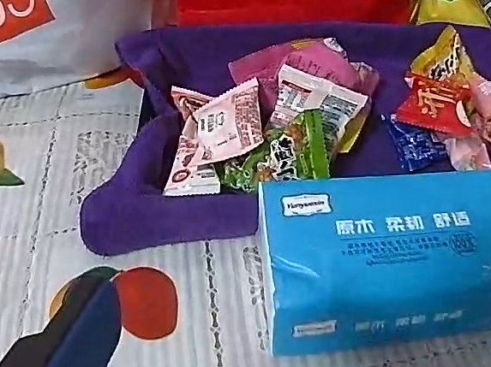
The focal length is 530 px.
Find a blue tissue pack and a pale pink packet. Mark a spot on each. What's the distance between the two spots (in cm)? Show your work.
Blue tissue pack: pixel (367, 258), depth ≈ 27.0 cm
Pale pink packet: pixel (229, 120), depth ≈ 35.0 cm
Offset in the image plane ≈ 11.2 cm
Depth offset = 35.0 - 27.0 = 8.0 cm
Distance = sqrt(offset in the image plane^2 + depth offset^2) = sqrt(11.2^2 + 8.0^2) = 13.8 cm
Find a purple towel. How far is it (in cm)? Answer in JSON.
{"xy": [124, 216], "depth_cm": 31.5}
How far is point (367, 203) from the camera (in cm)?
29.8
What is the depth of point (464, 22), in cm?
51.1
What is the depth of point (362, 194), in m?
0.303
